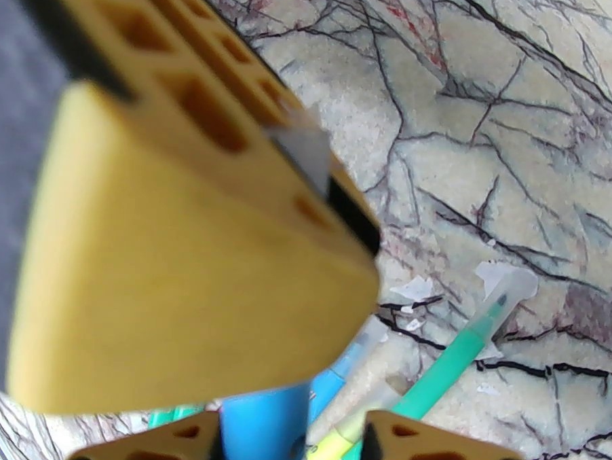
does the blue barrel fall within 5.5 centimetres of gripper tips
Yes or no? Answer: Yes.
